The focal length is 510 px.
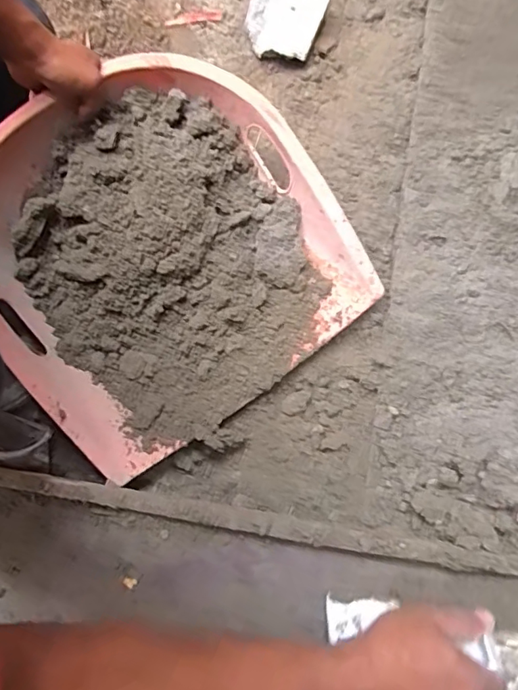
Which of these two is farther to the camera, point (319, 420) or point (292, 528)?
point (319, 420)

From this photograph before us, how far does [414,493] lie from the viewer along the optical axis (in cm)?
53.3

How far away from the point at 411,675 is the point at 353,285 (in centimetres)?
38.5

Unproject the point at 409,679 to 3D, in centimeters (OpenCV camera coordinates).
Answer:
(11.0, 24.7, 38.1)

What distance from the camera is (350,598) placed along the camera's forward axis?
0.504 meters

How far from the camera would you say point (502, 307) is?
0.581m

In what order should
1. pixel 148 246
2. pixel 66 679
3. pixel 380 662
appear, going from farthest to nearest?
pixel 148 246 → pixel 380 662 → pixel 66 679

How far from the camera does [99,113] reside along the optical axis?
61.9 cm

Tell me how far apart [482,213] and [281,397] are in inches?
12.68

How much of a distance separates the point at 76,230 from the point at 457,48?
53.7cm

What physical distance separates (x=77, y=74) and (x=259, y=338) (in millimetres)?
361

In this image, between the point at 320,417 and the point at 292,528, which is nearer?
the point at 292,528

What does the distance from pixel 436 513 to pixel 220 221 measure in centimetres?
40.6

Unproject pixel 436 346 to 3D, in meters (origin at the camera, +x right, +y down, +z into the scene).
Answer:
(0.198, 0.002, 0.577)

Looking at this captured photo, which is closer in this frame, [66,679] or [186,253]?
[66,679]

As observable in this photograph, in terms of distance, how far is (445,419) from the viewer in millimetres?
560

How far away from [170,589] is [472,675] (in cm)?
28.7

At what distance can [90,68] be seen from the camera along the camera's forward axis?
21.88 inches

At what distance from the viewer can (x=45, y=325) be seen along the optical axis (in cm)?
62.1

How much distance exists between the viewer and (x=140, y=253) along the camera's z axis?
22.74 inches

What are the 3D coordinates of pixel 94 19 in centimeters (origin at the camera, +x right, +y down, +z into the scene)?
(-24.3, -48.0, 73.2)

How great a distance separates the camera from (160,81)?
602 millimetres

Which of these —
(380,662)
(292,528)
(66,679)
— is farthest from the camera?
(292,528)
